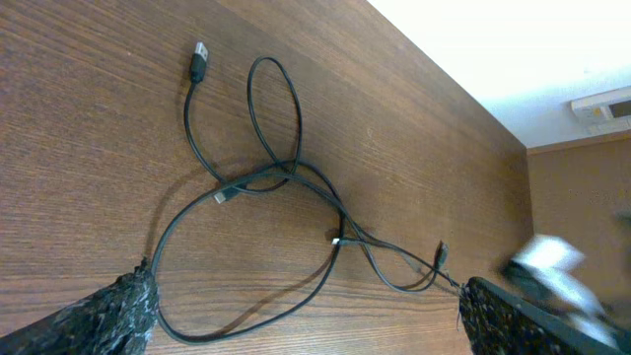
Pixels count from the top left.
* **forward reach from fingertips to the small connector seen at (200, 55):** 21.3 cm.
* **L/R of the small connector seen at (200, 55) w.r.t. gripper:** Left.
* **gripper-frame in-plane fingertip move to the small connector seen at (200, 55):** Left: 9.6 cm, then up: 4.7 cm.
